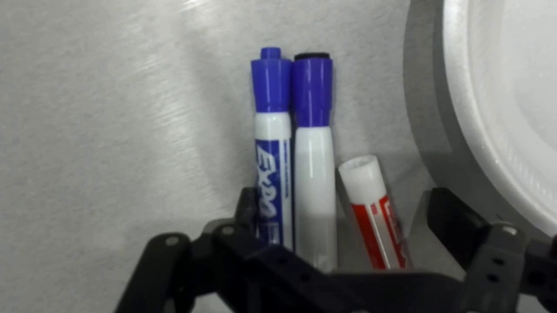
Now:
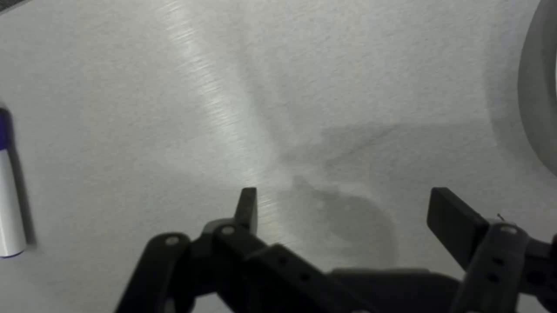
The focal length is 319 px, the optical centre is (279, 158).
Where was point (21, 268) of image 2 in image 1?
out of view
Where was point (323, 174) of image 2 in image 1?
hidden
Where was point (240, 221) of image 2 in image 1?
on the gripper
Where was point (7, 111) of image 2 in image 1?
out of view
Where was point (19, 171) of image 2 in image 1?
out of view
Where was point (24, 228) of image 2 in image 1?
out of view
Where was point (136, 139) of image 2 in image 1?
out of view
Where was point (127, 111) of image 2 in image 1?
out of view
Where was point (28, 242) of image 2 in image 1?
out of view
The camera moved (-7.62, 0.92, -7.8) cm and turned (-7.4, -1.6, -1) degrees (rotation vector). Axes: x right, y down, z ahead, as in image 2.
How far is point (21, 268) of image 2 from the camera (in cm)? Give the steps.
In image 1: out of view, so can't triangulate
Depth by eye ≈ 30.2 cm
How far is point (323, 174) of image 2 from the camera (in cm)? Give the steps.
In image 1: hidden, so can't triangulate
Depth by eye ≈ 25.5 cm
